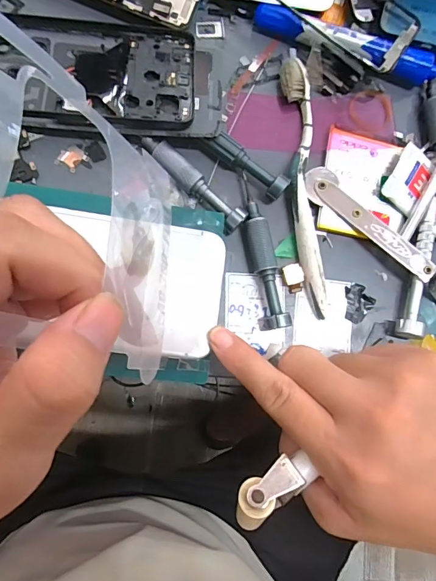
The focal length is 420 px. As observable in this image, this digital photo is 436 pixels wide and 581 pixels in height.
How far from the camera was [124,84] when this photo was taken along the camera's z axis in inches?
10.63

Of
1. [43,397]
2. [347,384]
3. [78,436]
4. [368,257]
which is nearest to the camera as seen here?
[43,397]

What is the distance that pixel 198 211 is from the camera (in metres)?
0.280

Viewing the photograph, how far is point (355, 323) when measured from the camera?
0.934 ft

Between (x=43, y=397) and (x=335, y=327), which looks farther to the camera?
(x=335, y=327)

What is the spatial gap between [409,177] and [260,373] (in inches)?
7.05

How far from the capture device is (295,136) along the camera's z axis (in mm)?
298

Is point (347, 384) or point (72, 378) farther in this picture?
point (347, 384)

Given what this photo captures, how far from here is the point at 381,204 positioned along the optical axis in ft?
0.971

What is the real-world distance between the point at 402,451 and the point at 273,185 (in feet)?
0.564

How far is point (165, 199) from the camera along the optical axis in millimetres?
186

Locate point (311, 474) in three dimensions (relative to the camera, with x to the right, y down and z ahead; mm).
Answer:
(47, 93, 210)

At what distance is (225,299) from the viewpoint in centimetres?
27.6

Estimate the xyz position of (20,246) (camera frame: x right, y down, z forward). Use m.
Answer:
(-0.056, -0.012, 0.118)

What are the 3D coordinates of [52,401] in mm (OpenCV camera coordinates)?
(-44, 29, 110)

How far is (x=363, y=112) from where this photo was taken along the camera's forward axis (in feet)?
1.006

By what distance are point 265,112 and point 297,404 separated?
0.206 m

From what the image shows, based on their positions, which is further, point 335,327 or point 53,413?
point 335,327

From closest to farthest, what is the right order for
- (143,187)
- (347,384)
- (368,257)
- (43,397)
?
(43,397), (143,187), (347,384), (368,257)

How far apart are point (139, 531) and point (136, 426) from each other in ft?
2.066

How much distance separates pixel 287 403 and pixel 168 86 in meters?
0.211

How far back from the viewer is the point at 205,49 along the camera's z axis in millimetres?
295

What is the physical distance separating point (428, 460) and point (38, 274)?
0.579 ft
